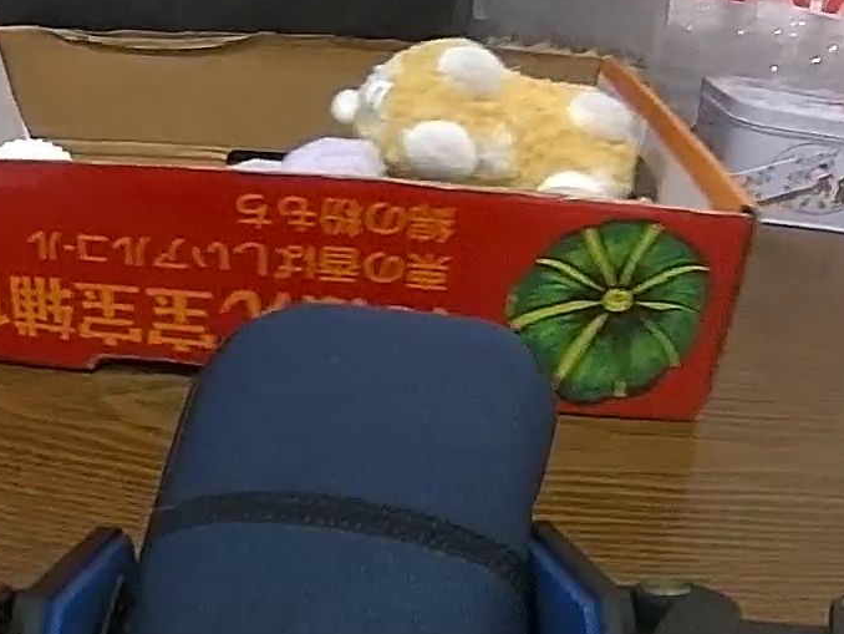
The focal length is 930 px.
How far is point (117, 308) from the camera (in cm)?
27.2
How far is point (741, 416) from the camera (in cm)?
27.9
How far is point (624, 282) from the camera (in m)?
0.25
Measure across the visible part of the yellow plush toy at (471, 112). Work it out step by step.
Physical size ≈ 10.7 cm
Edge pixels: (334, 97), (634, 130)
Size in pixels = √((634 − 334)² + (130 − 97)²) = 302 px
